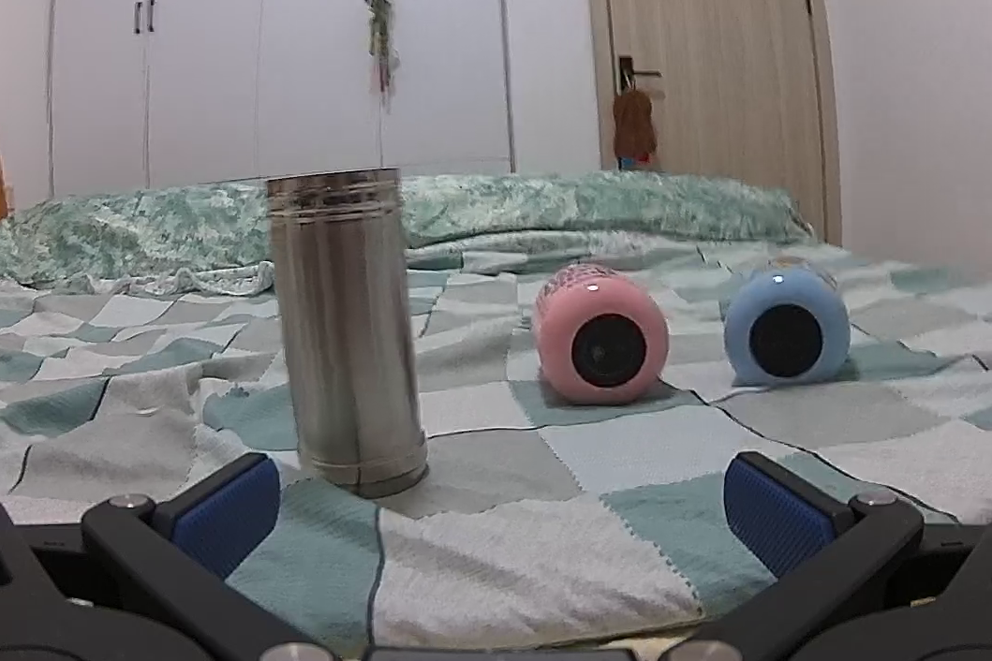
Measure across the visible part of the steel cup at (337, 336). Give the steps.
Real size ≈ 5.9 cm
Opposite edges: (283, 342), (411, 329)
Size in pixels = √((411 - 283)² + (342 - 329)²) = 129 px
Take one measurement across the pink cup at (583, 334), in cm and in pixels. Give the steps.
Real size ≈ 8.2 cm
Opposite edges: (534, 334), (668, 334)
Size in pixels = 668 - 534 = 134 px
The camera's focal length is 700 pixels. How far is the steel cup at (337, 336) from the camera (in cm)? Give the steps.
Distance from the camera = focal length · real size / size in pixels = 700 · 5.9 / 129 = 32.0 cm
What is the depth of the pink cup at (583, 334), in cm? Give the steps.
Distance from the camera = focal length · real size / size in pixels = 700 · 8.2 / 134 = 42.8 cm
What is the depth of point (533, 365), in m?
0.528
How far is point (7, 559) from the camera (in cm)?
6.7
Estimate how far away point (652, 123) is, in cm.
233.9
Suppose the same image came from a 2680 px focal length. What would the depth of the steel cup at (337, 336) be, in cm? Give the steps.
Distance from the camera = focal length · real size / size in pixels = 2680 · 5.9 / 129 = 122.6 cm
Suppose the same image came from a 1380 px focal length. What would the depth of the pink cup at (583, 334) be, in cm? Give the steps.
Distance from the camera = focal length · real size / size in pixels = 1380 · 8.2 / 134 = 84.4 cm
